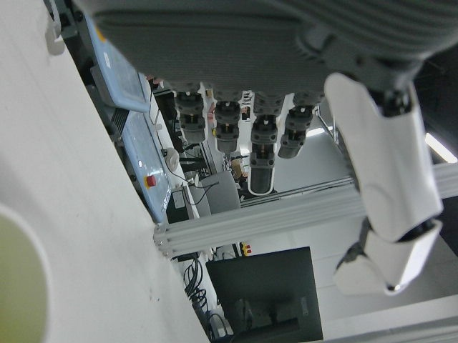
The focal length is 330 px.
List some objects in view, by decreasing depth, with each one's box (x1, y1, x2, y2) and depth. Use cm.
1. black monitor: [206, 247, 323, 343]; 109.4 cm
2. red emergency stop button: [145, 175, 157, 188]; 81.9 cm
3. aluminum profile beam: [154, 164, 458, 257]; 60.1 cm

